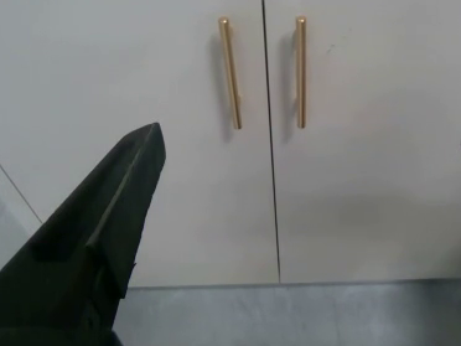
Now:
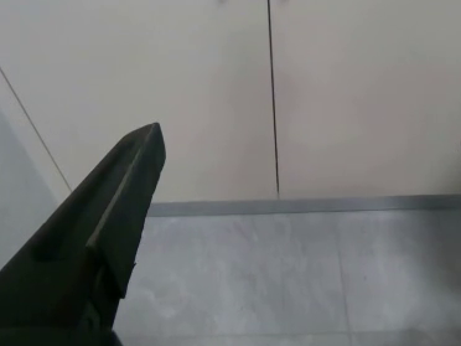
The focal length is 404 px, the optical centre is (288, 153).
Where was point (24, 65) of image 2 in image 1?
[39, 191]
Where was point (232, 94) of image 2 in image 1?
[236, 209]
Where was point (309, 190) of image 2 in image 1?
[309, 275]
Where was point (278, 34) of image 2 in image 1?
[280, 165]
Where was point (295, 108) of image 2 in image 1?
[296, 217]
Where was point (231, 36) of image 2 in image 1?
[235, 168]
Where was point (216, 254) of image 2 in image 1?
[220, 331]
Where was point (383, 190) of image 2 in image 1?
[380, 274]
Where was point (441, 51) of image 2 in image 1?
[435, 174]
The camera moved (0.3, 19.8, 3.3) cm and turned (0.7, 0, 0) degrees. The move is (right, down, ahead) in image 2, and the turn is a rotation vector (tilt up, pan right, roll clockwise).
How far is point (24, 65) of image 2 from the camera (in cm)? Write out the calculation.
In image 1: (39, 191)
Lens distortion: small
Without the rotation = (39, 191) rotated by (-0.7, 0, 0) degrees = (39, 196)
Disparity in y = 196 − 65 = 131 px
Pixels from centre = 196 − 153 = 43 px
Depth = (focal length × move down − pixels from centre × move ahead) / disparity = (404 × 19.8 − 43 × 3.3) / 131 = (7999.2 − 141.9) / 131 = 7857.3 / 131 = 60.0 cm
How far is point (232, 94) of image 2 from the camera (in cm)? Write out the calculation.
In image 1: (236, 209)
Lens distortion: small
Without the rotation = (236, 209) rotated by (-0.7, 0, 0) degrees = (236, 214)
Disparity in y = 214 − 94 = 120 px
Pixels from centre = 214 − 153 = 61 px
Depth = (focal length × move down − pixels from centre × move ahead) / disparity = (404 × 19.8 − 61 × 3.3) / 120 = (7999.2 − 201.3) / 120 = 7797.9 / 120 = 65.0 cm
